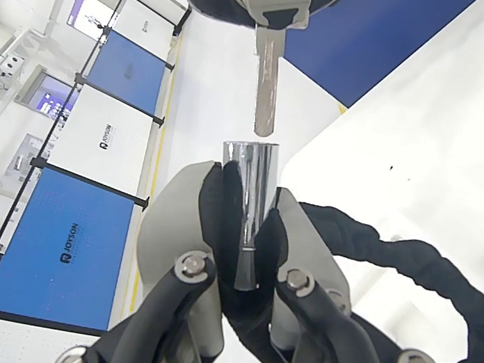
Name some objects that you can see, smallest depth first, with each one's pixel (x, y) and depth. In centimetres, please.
white partition panel: [103, 140]; 388.8 cm
blue partition panel: [122, 69]; 471.4 cm

